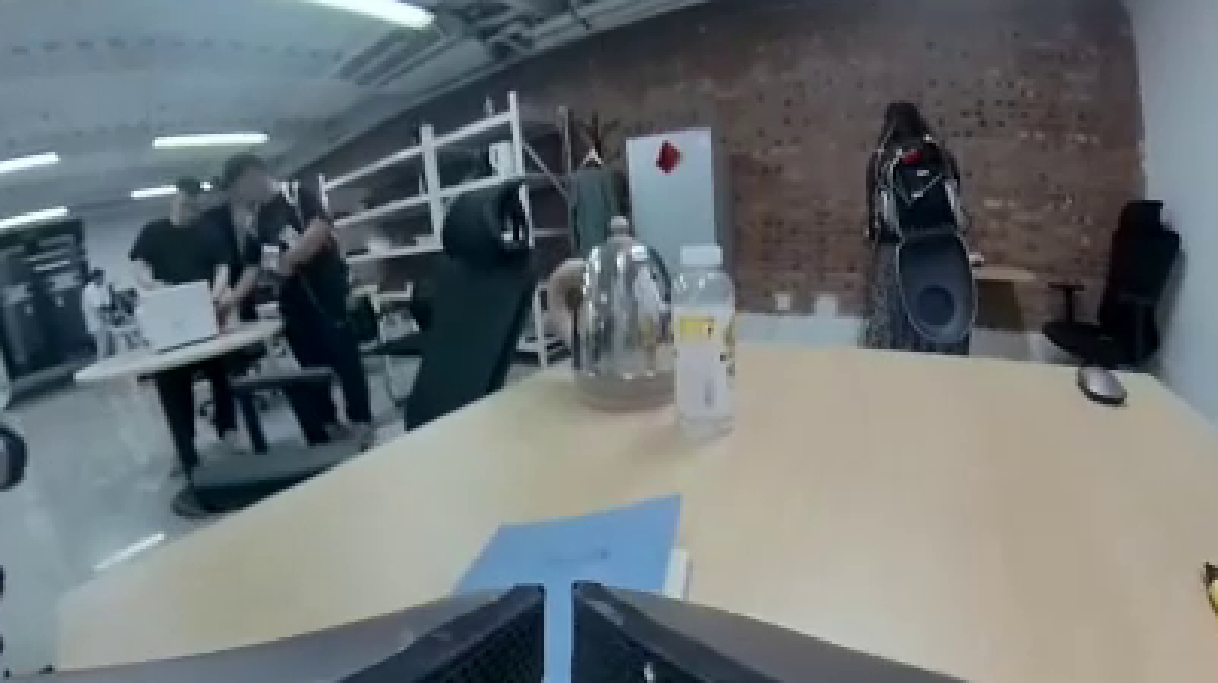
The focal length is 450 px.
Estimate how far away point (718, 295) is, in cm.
43.3
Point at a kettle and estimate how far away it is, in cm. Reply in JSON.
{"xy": [627, 350], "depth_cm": 56.1}
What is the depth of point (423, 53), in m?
3.088
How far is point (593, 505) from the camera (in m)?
0.381
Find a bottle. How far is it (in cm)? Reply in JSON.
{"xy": [706, 302], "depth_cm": 43.5}
